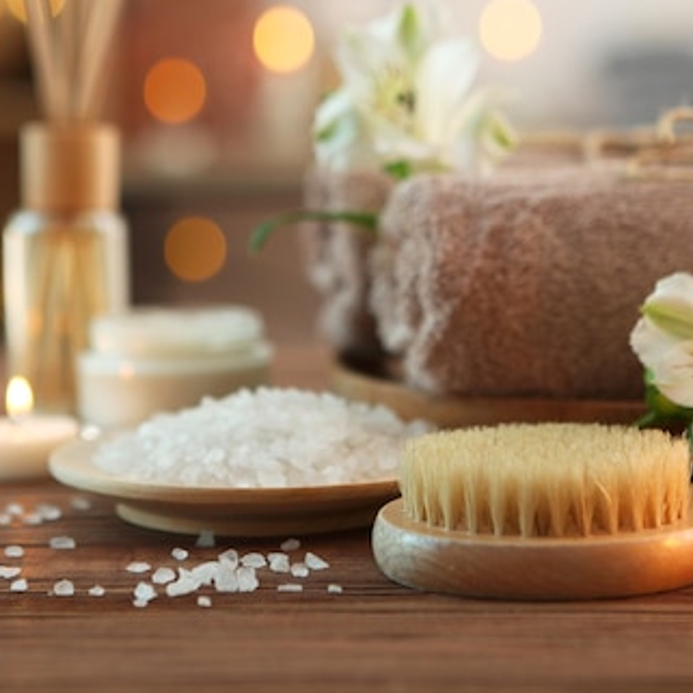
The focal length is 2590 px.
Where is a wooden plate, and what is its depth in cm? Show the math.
Position in the image: (223, 499)
Endpoints: (55, 473), (374, 517)
Size in pixels = √((374 - 55)² + (517 - 473)²) = 322 px
Physical size ≈ 8.0 cm
Depth = focal length × physical size / size in pixels = 2590 × 8.0 / 322 = 64.3 cm
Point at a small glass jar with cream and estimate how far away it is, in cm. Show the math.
Position in the image: (169, 361)
Endpoints: (80, 383), (264, 337)
Size in pixels = √((264 - 80)² + (383 - 337)²) = 190 px
Physical size ≈ 5.7 cm
Depth = focal length × physical size / size in pixels = 2590 × 5.7 / 190 = 77.7 cm
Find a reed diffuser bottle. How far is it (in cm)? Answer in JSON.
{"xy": [68, 162], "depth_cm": 82.0}
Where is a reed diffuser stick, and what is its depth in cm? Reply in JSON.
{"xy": [39, 16], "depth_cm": 80.7}
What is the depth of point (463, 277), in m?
0.68
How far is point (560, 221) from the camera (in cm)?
68.3
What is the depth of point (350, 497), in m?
0.64
